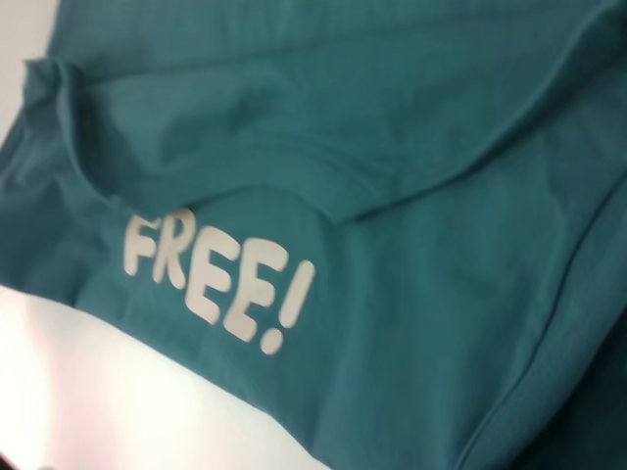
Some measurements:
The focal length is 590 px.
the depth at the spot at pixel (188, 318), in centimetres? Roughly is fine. 36 centimetres.
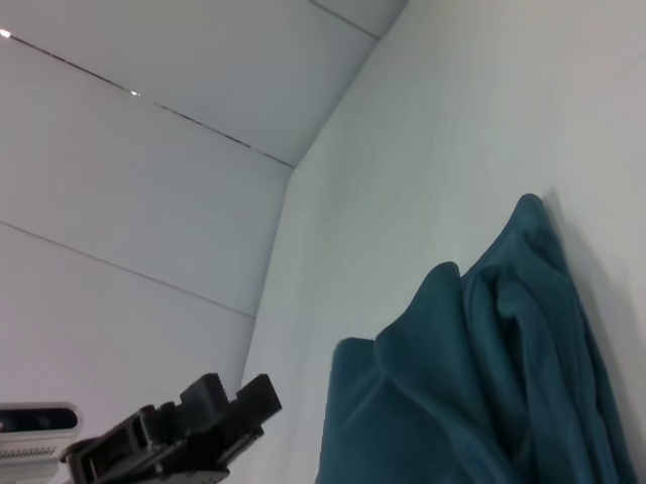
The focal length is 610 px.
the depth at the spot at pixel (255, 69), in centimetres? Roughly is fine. 113 centimetres.
